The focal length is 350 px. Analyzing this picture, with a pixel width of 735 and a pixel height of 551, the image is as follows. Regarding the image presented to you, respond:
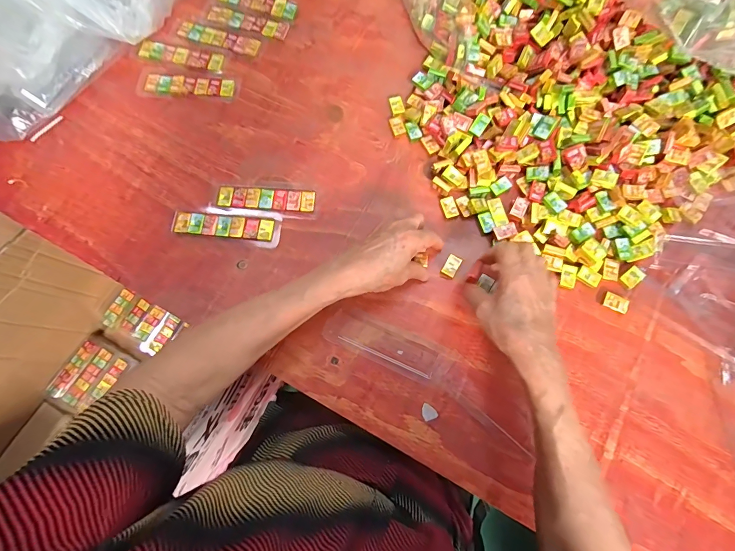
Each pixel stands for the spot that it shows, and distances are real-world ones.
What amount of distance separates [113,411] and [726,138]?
675mm

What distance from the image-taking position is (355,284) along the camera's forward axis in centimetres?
34.0

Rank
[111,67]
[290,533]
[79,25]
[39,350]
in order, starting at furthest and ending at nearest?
[39,350] > [111,67] > [79,25] > [290,533]

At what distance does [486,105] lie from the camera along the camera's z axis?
1.450 ft

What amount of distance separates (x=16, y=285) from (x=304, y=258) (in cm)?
49.4

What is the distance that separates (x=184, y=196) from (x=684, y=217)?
0.618 meters

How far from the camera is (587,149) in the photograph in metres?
0.420

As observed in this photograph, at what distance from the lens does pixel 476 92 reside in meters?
0.447

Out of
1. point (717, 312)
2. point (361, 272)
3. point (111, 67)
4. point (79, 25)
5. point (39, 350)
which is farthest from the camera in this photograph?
point (39, 350)

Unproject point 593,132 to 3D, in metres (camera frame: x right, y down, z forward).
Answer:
(0.267, -0.169, 0.417)

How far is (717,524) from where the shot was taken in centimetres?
35.7

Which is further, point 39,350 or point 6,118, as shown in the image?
point 39,350

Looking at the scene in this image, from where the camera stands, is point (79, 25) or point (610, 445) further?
point (79, 25)

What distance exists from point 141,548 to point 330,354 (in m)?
0.228

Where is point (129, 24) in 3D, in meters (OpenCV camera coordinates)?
(-0.310, -0.328, 0.459)

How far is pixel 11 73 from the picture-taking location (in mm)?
409

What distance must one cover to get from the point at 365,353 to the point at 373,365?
0.016 m

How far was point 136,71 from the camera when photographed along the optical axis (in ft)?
1.589

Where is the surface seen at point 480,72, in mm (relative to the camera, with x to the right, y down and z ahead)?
(148, -266, 461)

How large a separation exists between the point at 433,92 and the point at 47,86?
0.494 meters

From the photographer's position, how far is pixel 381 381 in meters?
0.390

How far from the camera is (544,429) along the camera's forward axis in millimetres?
294

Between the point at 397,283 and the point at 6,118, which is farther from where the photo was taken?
the point at 6,118
